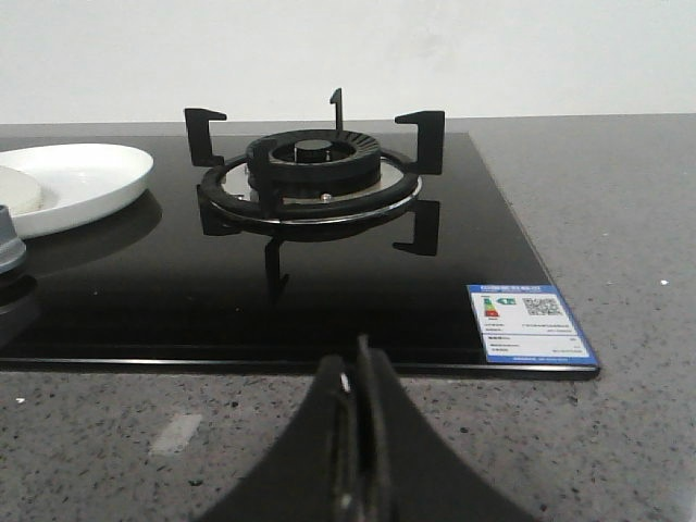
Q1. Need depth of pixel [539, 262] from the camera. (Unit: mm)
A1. Approximately 312mm.

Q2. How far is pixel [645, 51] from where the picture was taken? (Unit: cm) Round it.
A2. 65cm or so.

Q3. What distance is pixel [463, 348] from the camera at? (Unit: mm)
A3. Close to 240mm.

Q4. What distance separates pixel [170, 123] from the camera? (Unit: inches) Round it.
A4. Roughly 27in from the viewpoint.

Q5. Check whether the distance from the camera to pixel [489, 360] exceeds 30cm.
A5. No

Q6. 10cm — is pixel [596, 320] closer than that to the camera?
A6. No

